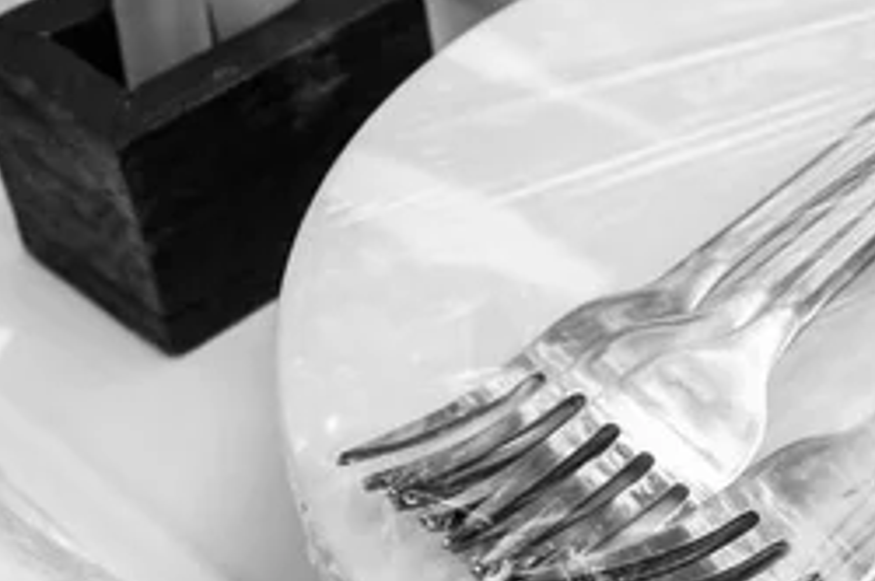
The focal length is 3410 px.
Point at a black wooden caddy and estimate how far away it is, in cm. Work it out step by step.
Pixel: (187, 138)
Opposite edges: (19, 222), (425, 15)
Size in the image = sqrt((425 - 19)**2 + (222 - 15)**2) = 456 px
Actual size ~ 9.1 cm
Distance from the camera = focal length * actual size / size in the image = 3410 * 9.1 / 456 = 68.1 cm
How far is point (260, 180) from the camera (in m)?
0.682
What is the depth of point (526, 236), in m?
0.640
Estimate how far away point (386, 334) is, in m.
0.615
